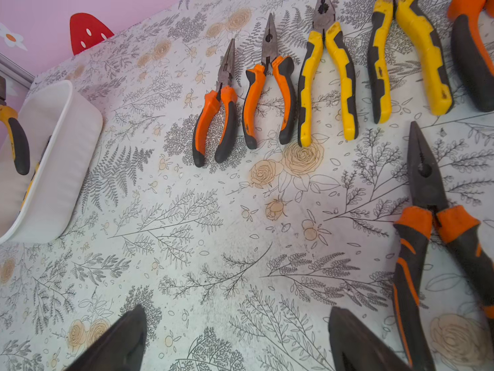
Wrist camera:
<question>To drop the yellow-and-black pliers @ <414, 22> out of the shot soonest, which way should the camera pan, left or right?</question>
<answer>left</answer>
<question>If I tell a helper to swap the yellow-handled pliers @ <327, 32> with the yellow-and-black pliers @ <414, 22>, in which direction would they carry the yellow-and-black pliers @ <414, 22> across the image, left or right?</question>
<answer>left</answer>
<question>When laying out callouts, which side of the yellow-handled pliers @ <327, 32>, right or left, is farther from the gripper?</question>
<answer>right</answer>
